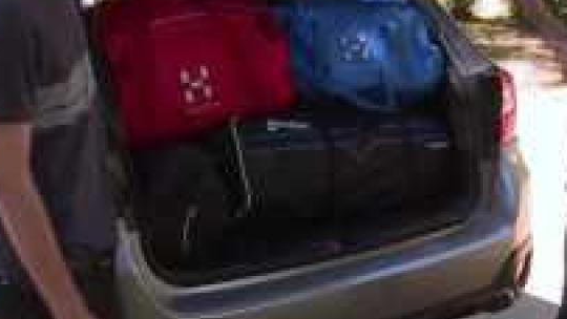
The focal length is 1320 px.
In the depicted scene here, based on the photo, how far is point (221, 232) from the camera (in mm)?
3849

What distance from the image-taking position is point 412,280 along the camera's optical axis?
3876mm

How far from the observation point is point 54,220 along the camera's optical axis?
2.69 metres

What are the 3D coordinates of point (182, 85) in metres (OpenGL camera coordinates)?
(-0.29, 0.21, -3.76)

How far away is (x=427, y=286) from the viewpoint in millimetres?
3920

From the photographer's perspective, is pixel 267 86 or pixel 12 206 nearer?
pixel 12 206

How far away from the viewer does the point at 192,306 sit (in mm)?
3551

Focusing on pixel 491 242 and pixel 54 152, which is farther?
pixel 491 242

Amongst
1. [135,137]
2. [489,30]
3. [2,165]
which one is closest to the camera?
[2,165]

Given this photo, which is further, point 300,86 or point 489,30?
point 489,30

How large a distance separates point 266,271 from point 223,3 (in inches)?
33.5

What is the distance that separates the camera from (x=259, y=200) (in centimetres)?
389

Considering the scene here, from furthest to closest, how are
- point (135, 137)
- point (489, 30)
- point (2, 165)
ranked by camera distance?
point (489, 30) > point (135, 137) > point (2, 165)

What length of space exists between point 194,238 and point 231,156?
0.86ft

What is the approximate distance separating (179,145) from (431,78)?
0.90m

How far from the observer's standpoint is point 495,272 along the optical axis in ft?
13.4

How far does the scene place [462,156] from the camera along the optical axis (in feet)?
13.7

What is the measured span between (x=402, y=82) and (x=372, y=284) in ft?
2.33

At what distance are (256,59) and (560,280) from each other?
245 centimetres

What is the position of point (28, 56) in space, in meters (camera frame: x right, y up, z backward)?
(-0.47, 0.19, -2.50)

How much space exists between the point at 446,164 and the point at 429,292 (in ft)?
1.53

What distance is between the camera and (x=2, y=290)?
268 cm

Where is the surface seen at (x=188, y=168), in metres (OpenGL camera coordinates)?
(-0.27, -0.02, -3.75)
